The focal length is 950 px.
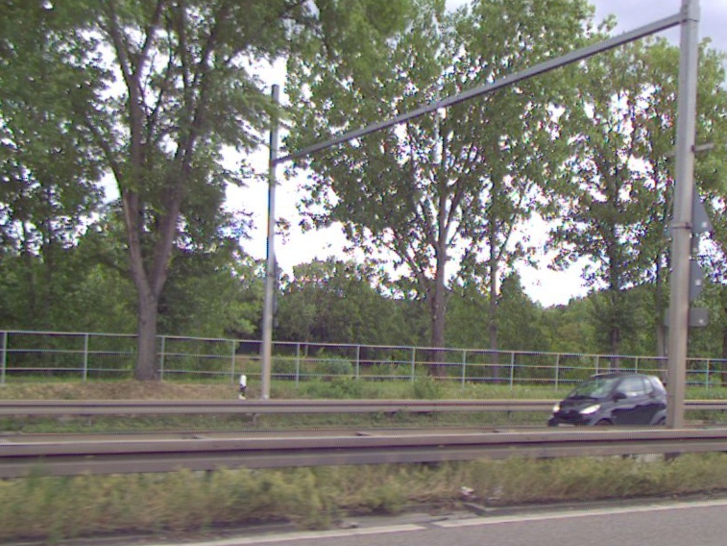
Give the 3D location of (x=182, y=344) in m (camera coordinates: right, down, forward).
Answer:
(-5.75, 2.21, 30.19)

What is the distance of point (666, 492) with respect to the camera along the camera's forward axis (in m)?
11.3

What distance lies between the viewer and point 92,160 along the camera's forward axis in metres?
24.0

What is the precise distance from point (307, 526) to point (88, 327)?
22.1 meters

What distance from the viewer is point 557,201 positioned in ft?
141

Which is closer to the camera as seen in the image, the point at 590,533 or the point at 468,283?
the point at 590,533

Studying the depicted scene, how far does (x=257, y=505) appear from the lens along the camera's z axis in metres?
8.79

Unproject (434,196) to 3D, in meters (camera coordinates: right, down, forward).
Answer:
(3.01, -3.06, 40.38)

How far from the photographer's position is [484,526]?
871 cm

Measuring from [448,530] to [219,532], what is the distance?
206cm

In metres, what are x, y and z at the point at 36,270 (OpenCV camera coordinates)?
(-9.79, -0.05, 28.52)

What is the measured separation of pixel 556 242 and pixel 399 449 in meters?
33.6

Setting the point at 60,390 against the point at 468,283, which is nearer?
the point at 60,390

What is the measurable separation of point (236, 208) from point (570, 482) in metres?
22.3

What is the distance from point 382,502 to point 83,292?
20606 mm

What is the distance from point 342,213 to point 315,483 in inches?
1083

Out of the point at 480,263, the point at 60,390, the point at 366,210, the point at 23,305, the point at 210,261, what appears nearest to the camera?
the point at 60,390

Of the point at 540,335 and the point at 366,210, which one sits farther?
the point at 540,335

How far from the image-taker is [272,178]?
77.1 feet

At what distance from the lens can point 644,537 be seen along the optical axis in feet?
26.8

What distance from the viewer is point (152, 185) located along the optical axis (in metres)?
25.8

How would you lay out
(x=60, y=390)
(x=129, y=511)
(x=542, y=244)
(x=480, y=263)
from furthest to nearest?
(x=542, y=244) > (x=480, y=263) > (x=60, y=390) > (x=129, y=511)

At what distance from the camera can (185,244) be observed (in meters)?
30.1
